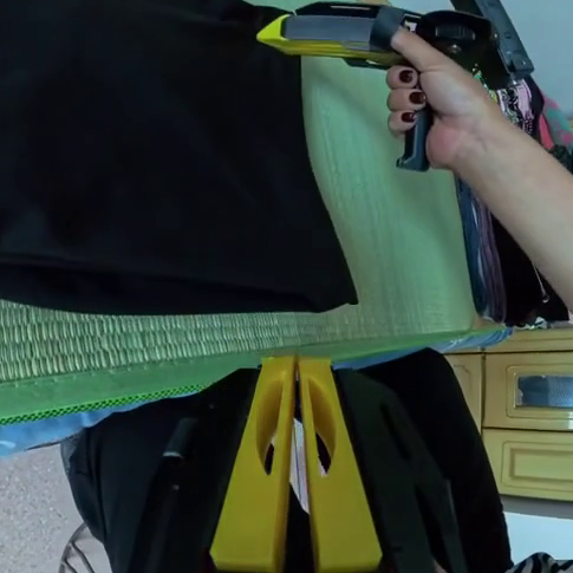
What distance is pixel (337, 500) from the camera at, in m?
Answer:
0.064 meters
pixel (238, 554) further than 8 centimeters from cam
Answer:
no
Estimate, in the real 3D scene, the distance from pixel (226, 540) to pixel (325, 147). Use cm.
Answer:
40.9 centimeters
